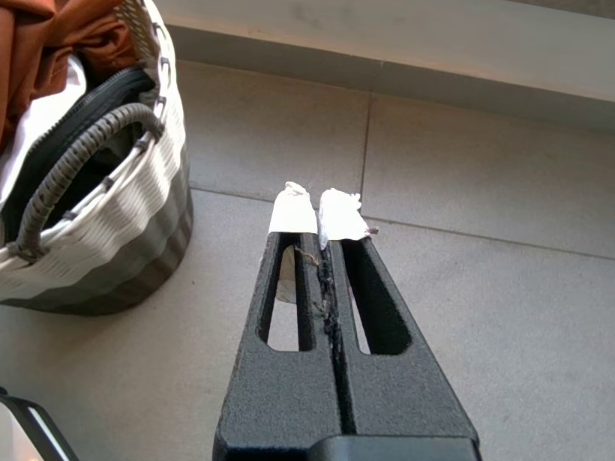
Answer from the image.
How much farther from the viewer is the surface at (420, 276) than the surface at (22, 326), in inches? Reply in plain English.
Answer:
Estimated 4.2in.
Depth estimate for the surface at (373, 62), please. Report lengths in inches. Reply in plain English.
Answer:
Looks like 31.0in.
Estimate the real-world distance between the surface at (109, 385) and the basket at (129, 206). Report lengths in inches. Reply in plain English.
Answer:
Roughly 13.6in.
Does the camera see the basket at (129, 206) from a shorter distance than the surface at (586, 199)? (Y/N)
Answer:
Y
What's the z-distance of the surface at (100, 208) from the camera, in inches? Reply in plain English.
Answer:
14.1in or so.
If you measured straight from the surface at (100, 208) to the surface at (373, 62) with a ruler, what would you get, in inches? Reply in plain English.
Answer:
Approximately 22.2in.
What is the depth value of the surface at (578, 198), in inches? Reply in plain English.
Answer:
It's 32.5in away.
